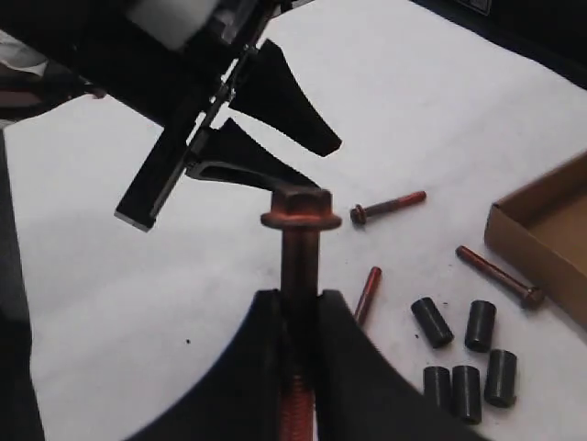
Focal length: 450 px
The copper bolt near (299, 248) lies at roughly 10.4 cm from the camera.
Between pixel (488, 299) and pixel (86, 189), the nearer to the camera turns out to be pixel (488, 299).
The copper bolt near (299, 248) and pixel (112, 272) are 38.5 cm apart.
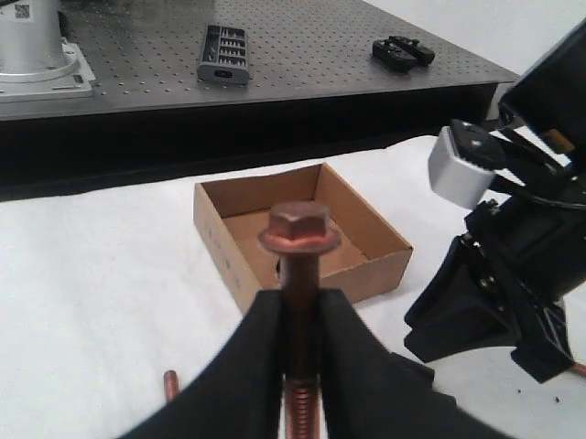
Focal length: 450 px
The cardboard box near (375, 275) lies at roughly 39.1 cm from the camera.
Between pixel (49, 44) and the upright bolt near (299, 275), the nearer to the camera turns out to be the upright bolt near (299, 275).
The upright bolt near (299, 275) and the cardboard box near (375, 275) are 29.9 cm apart.
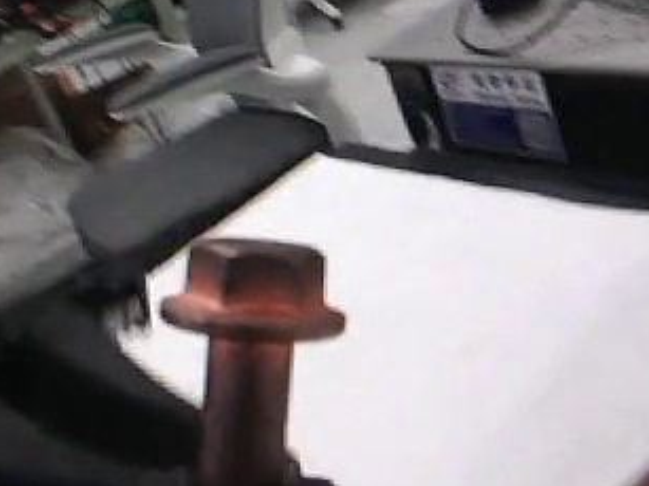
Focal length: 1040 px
The copper bolt near (252, 303) lies at roughly 10.2 cm from the camera.
Between pixel (550, 379) and pixel (11, 7), the nearer to the camera turns out to be pixel (550, 379).
The copper bolt near (252, 303) and pixel (470, 320) are 51.4 cm apart.
